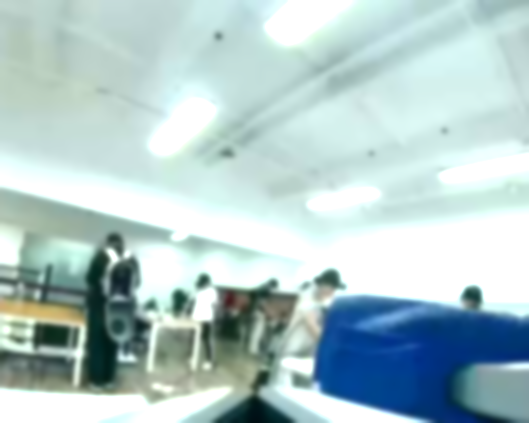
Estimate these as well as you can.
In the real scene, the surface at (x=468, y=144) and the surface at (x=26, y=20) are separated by 5.22 m, point to point.
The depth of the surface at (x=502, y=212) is 3.64 m.
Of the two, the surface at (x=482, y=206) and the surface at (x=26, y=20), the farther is the surface at (x=482, y=206).
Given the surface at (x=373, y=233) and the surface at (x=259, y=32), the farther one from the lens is the surface at (x=373, y=233).
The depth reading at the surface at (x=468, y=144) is 3.28 m.
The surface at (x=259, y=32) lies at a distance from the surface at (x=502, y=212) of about 3.98 m.
